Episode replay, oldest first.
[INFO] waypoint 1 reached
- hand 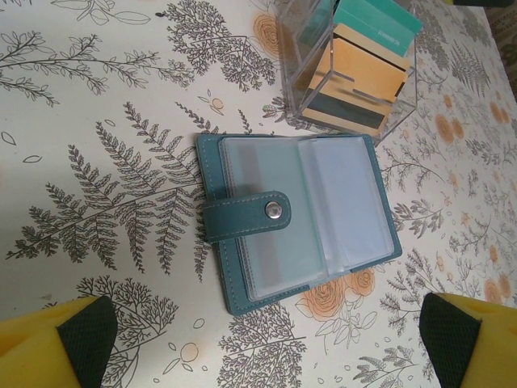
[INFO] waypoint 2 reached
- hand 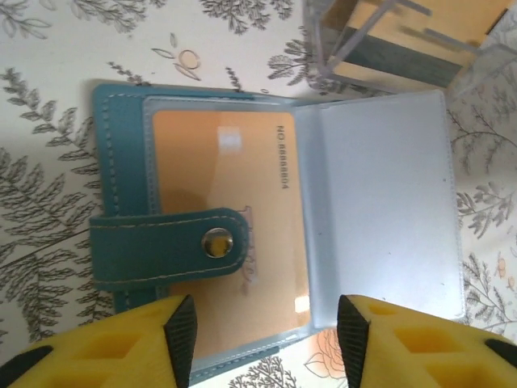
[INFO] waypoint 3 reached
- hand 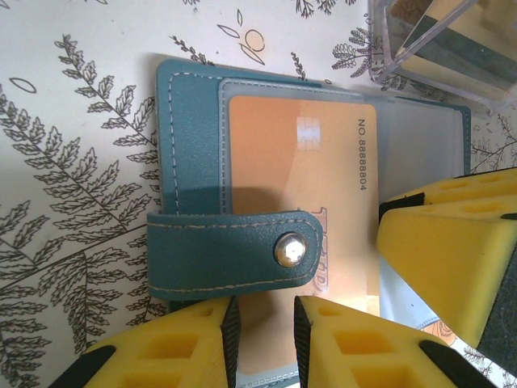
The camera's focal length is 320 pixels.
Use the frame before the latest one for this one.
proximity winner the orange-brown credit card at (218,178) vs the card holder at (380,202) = orange-brown credit card
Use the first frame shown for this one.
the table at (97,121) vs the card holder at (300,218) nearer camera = table
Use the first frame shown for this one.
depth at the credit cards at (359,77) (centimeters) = 23.4
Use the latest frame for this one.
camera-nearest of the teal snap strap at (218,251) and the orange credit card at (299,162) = teal snap strap
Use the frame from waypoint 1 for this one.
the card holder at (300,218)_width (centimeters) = 9.9
